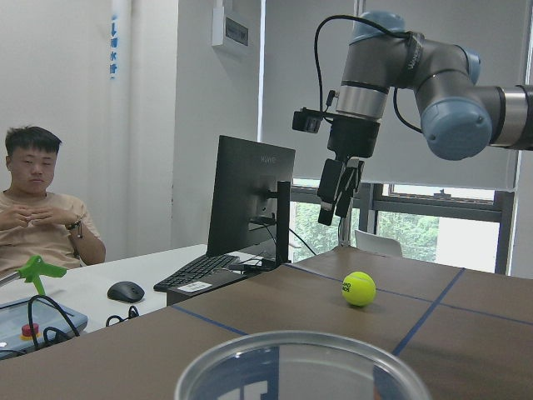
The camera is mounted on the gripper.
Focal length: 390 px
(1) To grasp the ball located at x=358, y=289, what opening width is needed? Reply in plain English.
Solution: About 7 centimeters, judging by the image.
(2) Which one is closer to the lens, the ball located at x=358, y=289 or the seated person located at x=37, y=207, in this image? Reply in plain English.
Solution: The ball is closer to the camera.
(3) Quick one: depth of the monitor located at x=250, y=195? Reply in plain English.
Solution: Maybe 113 centimeters.
